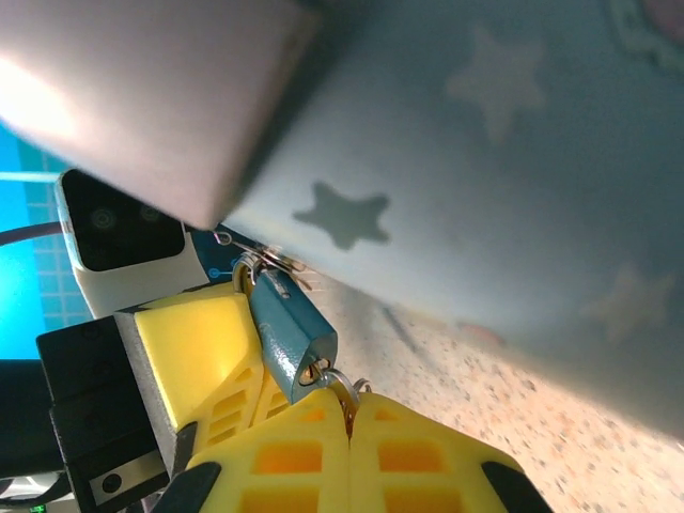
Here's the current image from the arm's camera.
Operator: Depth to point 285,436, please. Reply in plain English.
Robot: Its depth is about 7 cm.
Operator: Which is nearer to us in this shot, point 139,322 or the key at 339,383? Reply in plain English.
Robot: It looks like the key at 339,383 is nearer.
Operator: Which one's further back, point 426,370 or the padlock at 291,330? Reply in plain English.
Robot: I'd go with point 426,370.
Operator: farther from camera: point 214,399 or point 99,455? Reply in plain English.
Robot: The farther one is point 99,455.
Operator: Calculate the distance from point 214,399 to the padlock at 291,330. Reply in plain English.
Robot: It comes to 3 cm.
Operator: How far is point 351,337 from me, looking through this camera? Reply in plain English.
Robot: Approximately 37 cm.
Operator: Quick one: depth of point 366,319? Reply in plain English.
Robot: I'd estimate 33 cm.
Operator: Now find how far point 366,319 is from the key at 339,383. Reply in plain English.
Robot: Close to 24 cm.
